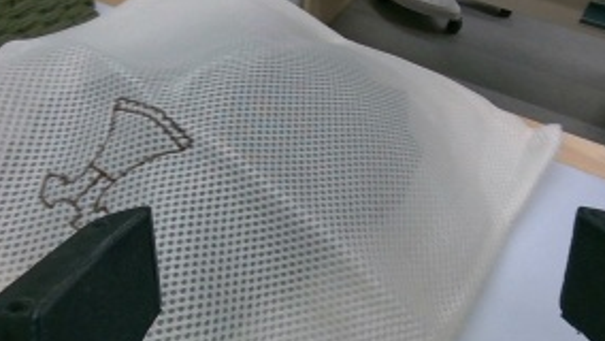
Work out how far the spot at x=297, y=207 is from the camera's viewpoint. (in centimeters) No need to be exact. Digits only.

24

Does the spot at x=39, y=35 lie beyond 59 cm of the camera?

Nope.

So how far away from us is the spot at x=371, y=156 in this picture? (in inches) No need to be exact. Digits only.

11

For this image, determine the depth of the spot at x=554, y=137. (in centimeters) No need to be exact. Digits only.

35

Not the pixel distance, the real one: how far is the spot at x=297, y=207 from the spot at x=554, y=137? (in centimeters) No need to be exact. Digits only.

23

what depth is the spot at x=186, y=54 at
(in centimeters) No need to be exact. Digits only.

30

